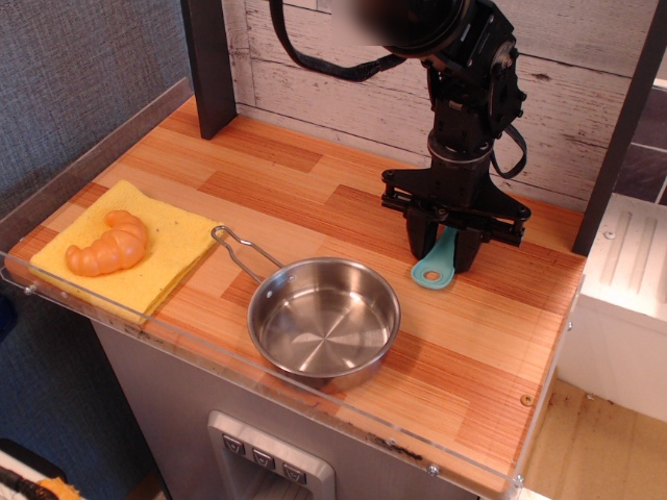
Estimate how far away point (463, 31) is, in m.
0.307
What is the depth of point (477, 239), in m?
0.428
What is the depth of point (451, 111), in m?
0.371
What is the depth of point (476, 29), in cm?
31.3
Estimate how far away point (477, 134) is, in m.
0.375
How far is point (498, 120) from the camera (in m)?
0.368
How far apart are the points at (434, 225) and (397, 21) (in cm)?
22.9
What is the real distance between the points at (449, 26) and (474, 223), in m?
0.179
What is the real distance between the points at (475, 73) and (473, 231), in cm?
13.0
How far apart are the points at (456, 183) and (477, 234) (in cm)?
4.1
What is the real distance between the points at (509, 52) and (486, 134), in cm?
5.4
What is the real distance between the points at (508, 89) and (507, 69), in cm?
1.8
